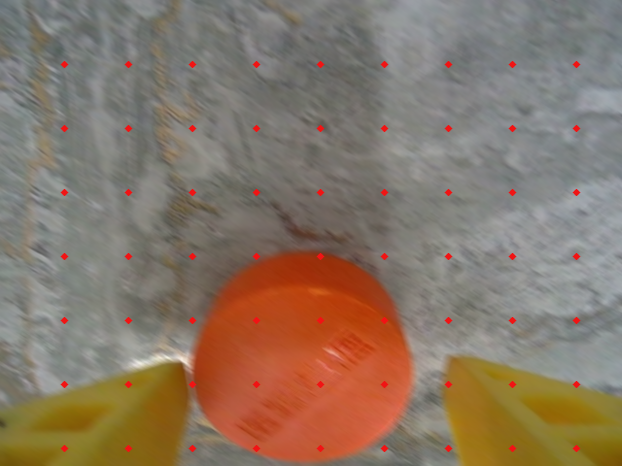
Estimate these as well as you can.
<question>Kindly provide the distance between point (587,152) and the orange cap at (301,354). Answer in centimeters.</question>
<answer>7.9 centimeters.</answer>
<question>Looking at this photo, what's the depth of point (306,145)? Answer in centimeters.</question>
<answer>8.5 centimeters.</answer>
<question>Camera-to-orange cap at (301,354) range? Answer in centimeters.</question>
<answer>8.3 centimeters.</answer>
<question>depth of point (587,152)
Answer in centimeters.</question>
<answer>8.5 centimeters.</answer>
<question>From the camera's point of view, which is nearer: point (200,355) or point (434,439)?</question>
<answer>Point (200,355).</answer>
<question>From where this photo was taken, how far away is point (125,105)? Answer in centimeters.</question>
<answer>8.2 centimeters.</answer>
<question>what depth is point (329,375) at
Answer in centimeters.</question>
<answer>8.5 centimeters.</answer>
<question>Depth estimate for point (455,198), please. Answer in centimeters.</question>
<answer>8.9 centimeters.</answer>
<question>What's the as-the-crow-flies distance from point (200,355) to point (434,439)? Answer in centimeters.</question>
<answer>7.9 centimeters.</answer>
